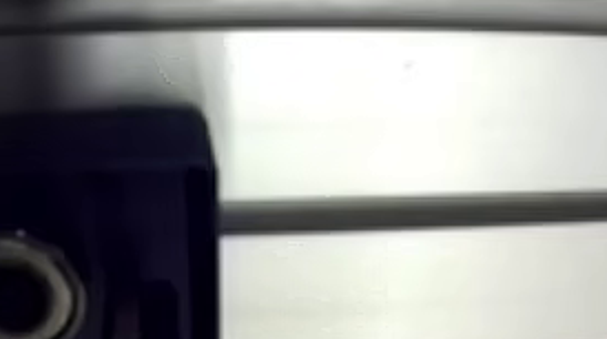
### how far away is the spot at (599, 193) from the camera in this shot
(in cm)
22.1 centimetres

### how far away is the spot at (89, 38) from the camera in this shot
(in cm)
17.6 centimetres

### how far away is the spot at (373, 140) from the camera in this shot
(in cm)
19.7 centimetres

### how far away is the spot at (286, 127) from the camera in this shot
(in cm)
19.2 centimetres

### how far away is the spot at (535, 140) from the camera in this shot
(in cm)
20.4 centimetres

